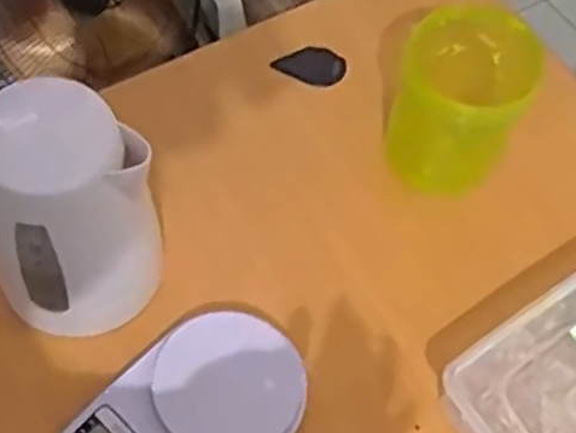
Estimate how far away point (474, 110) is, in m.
0.739
